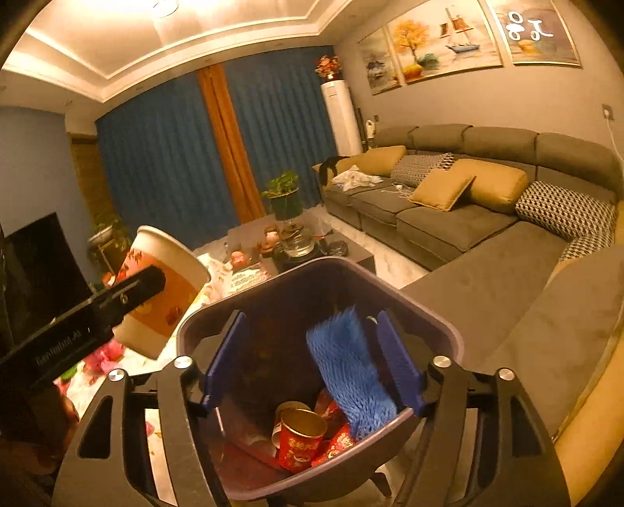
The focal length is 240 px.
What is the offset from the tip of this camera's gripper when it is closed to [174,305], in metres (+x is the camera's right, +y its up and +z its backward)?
(-0.094, 0.003, -0.014)

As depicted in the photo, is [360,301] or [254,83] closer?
[360,301]

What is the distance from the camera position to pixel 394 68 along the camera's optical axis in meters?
1.919

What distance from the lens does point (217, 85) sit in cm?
245.5

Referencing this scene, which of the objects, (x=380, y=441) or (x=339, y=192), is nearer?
(x=380, y=441)

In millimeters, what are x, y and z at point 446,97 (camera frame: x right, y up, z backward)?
(1227, 1419, -1568)

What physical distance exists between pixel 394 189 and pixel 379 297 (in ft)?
6.173

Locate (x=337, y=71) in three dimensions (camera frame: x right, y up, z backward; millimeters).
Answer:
(369, 2545, -2619)

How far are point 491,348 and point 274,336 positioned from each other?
0.549 m

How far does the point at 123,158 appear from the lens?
233.7cm

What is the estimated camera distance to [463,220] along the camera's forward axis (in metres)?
1.155

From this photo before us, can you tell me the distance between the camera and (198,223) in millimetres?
3029

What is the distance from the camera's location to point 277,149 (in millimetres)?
3035

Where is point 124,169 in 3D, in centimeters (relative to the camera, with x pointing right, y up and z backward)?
(-253.0, 116.0, -239.7)

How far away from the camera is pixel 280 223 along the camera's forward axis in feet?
4.679

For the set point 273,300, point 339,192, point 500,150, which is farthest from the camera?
point 339,192

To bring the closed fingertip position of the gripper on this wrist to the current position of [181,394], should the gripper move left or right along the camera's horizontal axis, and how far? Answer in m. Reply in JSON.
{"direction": "left", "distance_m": 0.041}

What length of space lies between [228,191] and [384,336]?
3.262 m

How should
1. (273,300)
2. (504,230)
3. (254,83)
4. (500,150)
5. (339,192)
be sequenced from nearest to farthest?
(273,300), (504,230), (500,150), (339,192), (254,83)

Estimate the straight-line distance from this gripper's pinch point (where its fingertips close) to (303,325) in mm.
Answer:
207

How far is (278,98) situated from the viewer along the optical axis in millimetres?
2773

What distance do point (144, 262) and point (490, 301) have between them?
2.760 feet

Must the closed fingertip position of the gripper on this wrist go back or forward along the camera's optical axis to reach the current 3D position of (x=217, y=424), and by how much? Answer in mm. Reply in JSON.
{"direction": "forward", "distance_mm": 43}

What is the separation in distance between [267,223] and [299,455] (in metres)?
1.728

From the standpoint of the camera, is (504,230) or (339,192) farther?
(339,192)

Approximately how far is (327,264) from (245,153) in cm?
306.6

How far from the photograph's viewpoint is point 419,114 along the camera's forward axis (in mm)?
2007
